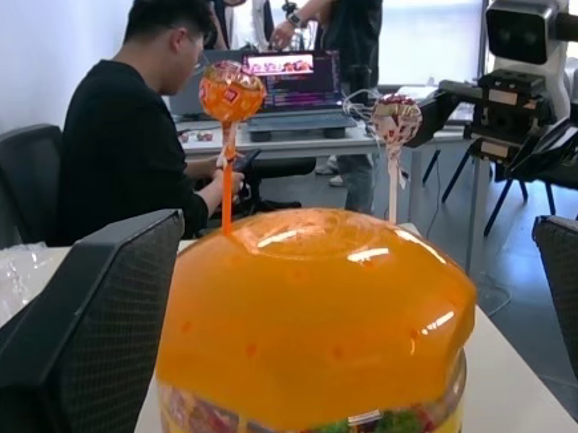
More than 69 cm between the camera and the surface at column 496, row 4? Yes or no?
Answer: no
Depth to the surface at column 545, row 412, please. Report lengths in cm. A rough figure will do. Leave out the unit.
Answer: 39
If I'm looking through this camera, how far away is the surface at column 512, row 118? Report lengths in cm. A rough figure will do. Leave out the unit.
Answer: 34
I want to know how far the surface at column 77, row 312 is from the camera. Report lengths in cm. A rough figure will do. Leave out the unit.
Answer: 6
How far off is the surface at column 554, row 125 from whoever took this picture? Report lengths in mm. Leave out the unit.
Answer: 335
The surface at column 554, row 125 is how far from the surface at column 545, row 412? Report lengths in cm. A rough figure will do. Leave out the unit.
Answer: 22
